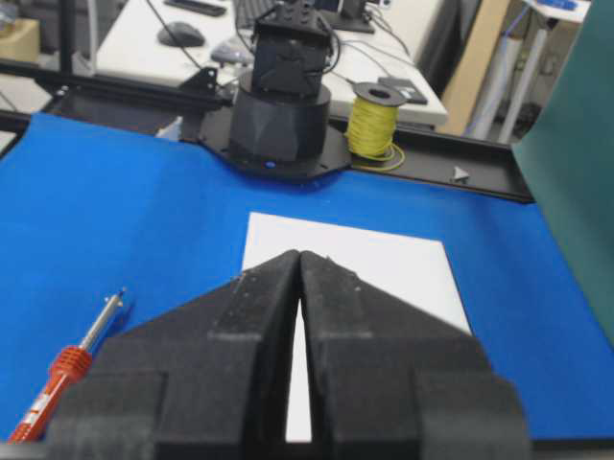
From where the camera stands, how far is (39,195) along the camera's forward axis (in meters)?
0.663

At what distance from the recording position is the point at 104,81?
0.939 metres

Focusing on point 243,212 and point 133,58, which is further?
point 133,58

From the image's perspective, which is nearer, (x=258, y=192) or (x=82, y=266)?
(x=82, y=266)

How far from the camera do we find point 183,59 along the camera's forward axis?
1142 mm

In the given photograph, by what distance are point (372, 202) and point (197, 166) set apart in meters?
0.225

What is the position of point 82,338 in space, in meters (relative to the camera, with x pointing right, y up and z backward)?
(-0.177, -0.080, -0.500)

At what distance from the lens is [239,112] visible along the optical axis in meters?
0.785

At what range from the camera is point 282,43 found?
2.337 ft

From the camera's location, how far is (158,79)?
1052 millimetres

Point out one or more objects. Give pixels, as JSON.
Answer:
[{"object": "yellow wire spool", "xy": [376, 120]}]

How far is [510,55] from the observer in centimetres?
229.7

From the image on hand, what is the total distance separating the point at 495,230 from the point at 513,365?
0.252 meters

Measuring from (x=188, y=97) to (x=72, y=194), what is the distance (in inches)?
12.61

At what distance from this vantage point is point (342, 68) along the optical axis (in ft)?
4.163

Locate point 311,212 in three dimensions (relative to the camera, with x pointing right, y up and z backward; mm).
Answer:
(10, 31, -735)

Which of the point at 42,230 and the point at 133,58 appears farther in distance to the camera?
the point at 133,58

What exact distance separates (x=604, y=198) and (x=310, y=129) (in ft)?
1.137
